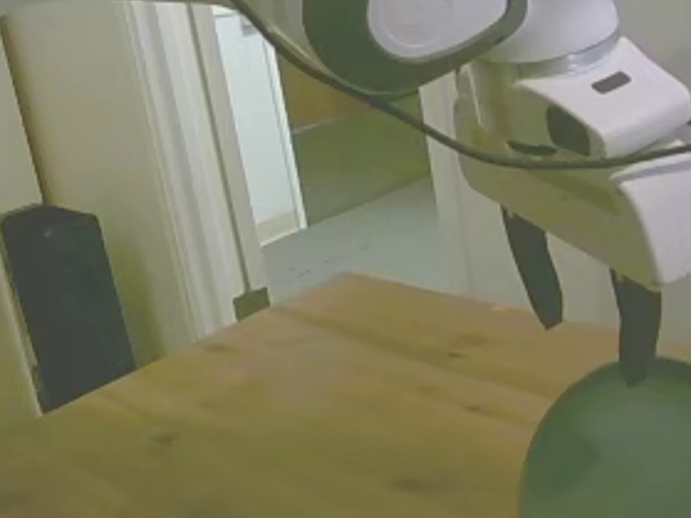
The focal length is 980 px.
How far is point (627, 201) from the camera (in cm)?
49.3
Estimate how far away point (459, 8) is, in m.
0.453
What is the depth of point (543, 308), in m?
0.660
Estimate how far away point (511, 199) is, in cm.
61.3
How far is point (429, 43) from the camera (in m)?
0.454
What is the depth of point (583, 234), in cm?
55.6
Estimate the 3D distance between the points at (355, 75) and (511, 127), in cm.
10.5
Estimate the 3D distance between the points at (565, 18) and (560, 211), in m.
0.123
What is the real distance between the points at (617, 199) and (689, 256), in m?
0.048
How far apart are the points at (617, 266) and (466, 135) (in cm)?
14.0
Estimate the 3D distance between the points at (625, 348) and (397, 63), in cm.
24.0
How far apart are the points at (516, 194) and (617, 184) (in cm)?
12.2
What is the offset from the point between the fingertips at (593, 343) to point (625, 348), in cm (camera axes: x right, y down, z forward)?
1.3, -0.7, -5.5
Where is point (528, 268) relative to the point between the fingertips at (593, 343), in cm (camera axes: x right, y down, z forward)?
-4.2, -4.7, 1.1
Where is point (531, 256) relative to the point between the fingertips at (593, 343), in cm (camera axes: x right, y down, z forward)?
-4.0, -5.6, 0.2
